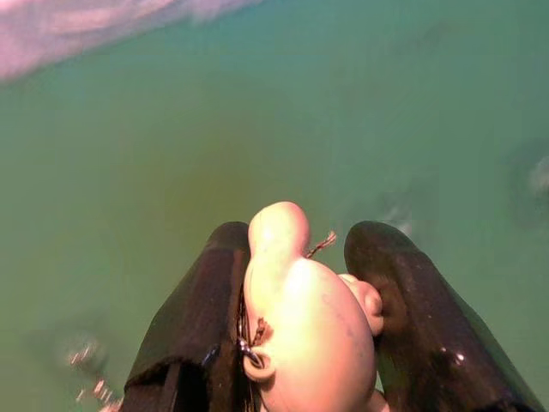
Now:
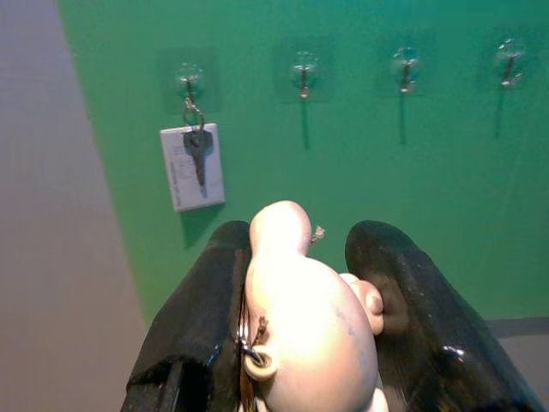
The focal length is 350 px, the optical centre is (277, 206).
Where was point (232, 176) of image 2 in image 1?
out of view
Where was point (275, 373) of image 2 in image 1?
moved
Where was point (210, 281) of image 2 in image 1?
on the gripper
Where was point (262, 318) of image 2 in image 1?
moved
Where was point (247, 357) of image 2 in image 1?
moved
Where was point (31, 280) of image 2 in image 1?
out of view
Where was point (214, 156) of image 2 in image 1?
out of view
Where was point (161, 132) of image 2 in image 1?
out of view
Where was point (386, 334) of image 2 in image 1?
on the gripper
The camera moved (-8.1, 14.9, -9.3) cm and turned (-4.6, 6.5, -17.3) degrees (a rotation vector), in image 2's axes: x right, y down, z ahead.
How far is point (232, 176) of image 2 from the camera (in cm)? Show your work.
Same point in image 1: out of view, so can't triangulate
Depth ≈ 35.2 cm
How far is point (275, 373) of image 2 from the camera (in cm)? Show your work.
Same point in image 1: it moved, so can't triangulate
Depth ≈ 6.0 cm
